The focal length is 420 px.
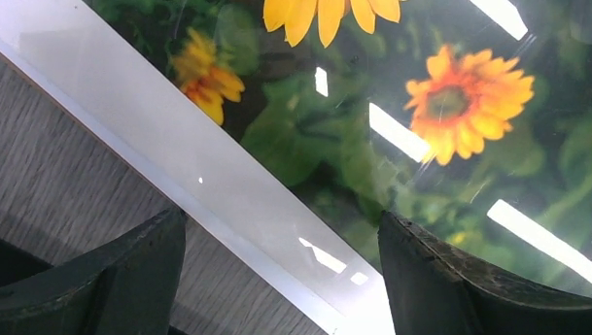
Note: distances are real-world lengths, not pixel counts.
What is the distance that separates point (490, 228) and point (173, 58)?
0.129 meters

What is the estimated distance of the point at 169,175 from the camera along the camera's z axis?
141 mm

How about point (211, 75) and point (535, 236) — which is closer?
point (211, 75)

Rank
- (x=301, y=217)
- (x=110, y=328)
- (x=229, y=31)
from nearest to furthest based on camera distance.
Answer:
(x=110, y=328) < (x=229, y=31) < (x=301, y=217)

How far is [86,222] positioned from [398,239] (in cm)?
10.7

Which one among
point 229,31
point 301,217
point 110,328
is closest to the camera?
point 110,328

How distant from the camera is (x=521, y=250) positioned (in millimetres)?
166

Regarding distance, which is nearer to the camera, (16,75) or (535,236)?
(16,75)

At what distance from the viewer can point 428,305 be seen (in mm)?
97

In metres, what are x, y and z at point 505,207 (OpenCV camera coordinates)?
(0.078, 0.015, 0.157)

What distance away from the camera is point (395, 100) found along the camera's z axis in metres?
0.137

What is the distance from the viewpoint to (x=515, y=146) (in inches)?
5.81

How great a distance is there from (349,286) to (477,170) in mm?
65

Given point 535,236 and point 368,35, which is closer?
point 368,35

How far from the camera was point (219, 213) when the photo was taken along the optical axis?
0.486 ft

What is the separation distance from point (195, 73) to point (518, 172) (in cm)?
11.7

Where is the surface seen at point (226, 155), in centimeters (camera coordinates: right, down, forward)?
(-2.3, -0.4, 14.0)

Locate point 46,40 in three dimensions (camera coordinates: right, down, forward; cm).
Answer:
(-7.3, -3.7, 12.0)

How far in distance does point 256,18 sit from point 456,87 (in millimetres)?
68

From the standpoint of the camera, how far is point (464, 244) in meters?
0.162

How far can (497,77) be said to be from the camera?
0.137 meters

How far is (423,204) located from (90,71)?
12.0 cm

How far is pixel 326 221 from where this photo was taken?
15.3 cm
